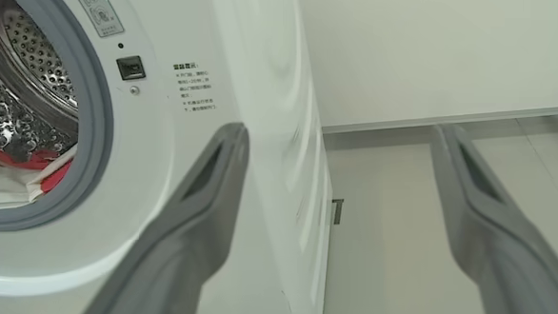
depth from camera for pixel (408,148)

about 114 cm

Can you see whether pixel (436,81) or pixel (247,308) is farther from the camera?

pixel (436,81)

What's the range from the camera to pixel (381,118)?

about 109 cm

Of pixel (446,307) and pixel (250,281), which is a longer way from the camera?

pixel (446,307)

